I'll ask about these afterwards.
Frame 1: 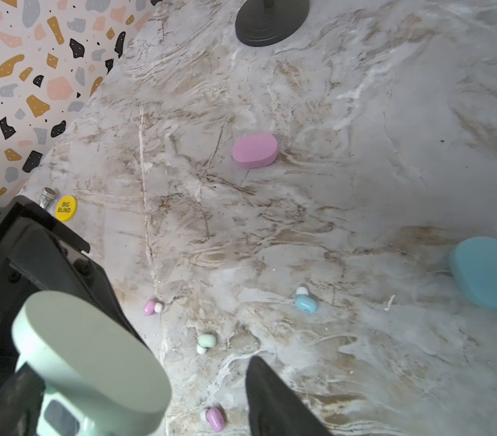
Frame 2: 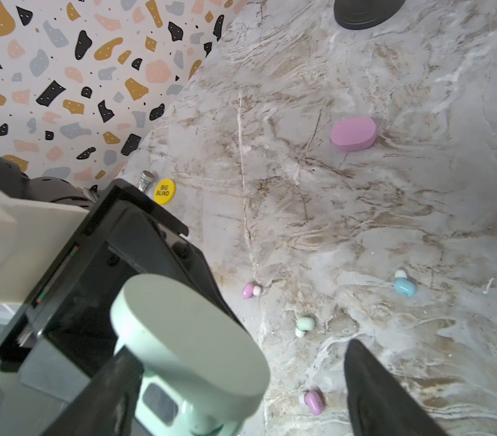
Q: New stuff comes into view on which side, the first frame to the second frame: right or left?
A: Left
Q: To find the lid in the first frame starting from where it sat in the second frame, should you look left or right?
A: Left
